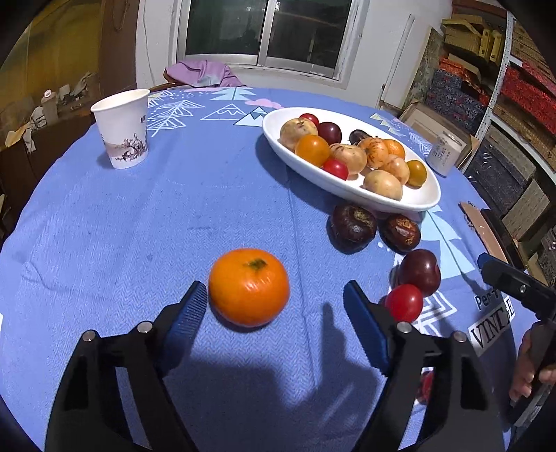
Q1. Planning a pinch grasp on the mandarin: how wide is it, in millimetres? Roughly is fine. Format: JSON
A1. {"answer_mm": 44}

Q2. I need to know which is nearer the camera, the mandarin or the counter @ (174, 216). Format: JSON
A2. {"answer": "mandarin"}

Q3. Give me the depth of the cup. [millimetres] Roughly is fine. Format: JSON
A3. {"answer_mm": 172}

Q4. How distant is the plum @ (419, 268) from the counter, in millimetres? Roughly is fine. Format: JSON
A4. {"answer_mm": 200}

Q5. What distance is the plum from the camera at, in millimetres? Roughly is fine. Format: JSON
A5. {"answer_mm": 131}

